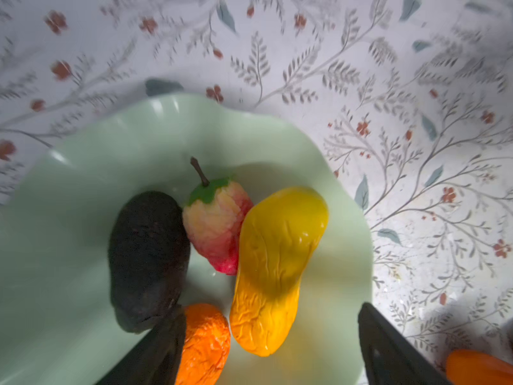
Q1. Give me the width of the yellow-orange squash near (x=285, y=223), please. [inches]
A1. 1.6 in

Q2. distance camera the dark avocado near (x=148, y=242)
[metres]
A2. 0.136 m

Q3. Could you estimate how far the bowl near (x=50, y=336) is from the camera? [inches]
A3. 5.1 in

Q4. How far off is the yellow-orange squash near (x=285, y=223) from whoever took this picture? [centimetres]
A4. 11.4 cm

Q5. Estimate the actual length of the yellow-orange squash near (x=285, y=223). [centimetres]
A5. 11.1 cm

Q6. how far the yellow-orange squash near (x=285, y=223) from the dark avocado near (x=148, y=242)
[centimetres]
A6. 8.9 cm

